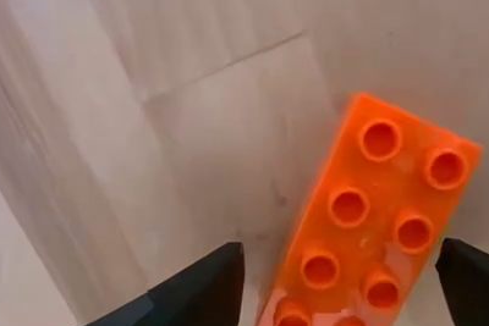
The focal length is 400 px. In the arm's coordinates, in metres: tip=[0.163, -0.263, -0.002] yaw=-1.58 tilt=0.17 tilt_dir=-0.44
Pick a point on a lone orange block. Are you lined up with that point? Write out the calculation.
Lone orange block: at (368, 233)
Spot straight below the gripper: (341, 263)
Offset right in the image ≈ 0.005 m
Offset up in the image ≈ 0.012 m
Image right, in the arm's axes = (cos(yaw), sin(yaw)) = (cos(-1.58), sin(-1.58)) = (-0.009, -1.000)
Image up, in the arm's axes = (-sin(yaw), cos(yaw)) = (1.000, -0.009)
Move = offset right × image right + offset up × image up = 0.005 × (-0.009, -1.000) + 0.012 × (1.000, -0.009) = (0.012, -0.005) m
New position = tip + move = (0.163, -0.263) + (0.012, -0.005) = (0.175, -0.268) m
Length of the move = √(0.012² + (-0.005)²) = 0.013 m
Lined up (within 0.02 m)? 0.013 < 0.02, so yes
